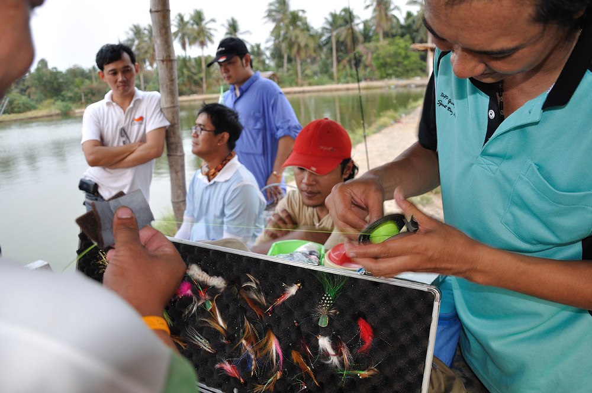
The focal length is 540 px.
The z-distance from the camera to the spot at (459, 261) is 1.0 m.
The camera depth at the red baseball cap at (320, 147) is 1.9 m.
The man wearing red cap at (311, 184) sits 1.9 m from the camera.
The depth of the man wearing black cap at (257, 115) is 2.6 m.
The range from the camera to the spot at (134, 123) is 2.4 m.
